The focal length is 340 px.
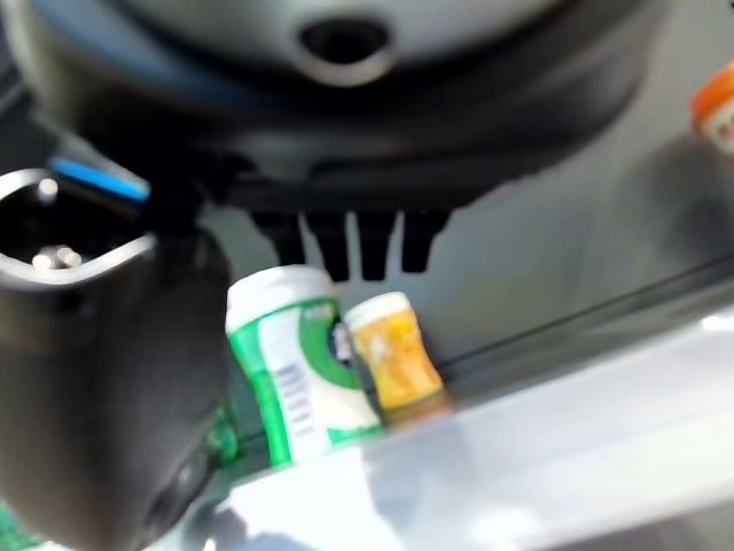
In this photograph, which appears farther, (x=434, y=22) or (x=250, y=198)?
(x=250, y=198)

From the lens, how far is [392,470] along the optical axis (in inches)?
3.37

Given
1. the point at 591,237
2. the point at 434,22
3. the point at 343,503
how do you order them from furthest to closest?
the point at 591,237, the point at 343,503, the point at 434,22

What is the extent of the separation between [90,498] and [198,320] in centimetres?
4.0

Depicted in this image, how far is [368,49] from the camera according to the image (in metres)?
0.048

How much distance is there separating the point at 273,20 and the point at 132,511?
0.093 metres

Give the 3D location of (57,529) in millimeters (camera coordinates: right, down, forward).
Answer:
(-62, 49, 68)

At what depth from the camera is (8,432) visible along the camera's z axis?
55 millimetres

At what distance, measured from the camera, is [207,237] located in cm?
6.3

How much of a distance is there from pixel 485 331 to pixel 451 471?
296 millimetres

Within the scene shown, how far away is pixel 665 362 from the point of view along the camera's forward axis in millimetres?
91

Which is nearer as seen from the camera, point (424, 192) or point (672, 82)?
point (424, 192)

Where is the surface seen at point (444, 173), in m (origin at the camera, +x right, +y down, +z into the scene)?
(0.014, -0.021, 0.064)

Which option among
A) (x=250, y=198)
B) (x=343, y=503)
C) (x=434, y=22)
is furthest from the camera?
(x=343, y=503)

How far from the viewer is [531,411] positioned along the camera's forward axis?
6.7 cm

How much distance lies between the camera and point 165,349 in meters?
0.062

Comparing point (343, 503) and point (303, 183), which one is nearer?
point (303, 183)

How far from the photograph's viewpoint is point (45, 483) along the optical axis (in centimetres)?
6.1

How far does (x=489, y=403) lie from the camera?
7.7cm

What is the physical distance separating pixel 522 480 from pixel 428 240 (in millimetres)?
73

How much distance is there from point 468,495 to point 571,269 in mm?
330

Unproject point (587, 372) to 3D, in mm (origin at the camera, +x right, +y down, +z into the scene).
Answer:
(50, 19, 78)
